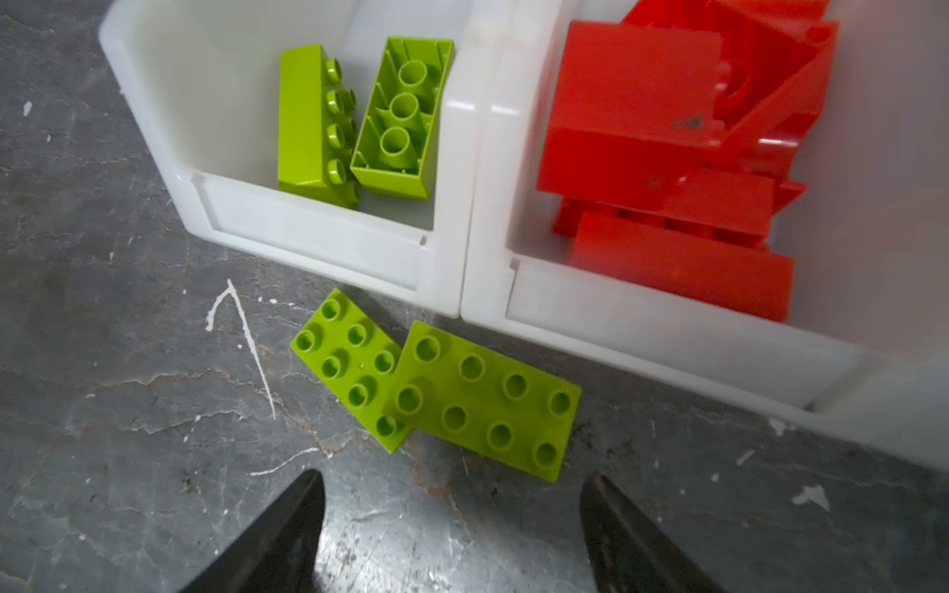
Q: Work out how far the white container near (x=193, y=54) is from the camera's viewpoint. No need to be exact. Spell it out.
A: twelve centimetres
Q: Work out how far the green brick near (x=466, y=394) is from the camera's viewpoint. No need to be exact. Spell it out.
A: eleven centimetres
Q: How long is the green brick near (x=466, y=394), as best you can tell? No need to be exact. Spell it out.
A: six centimetres
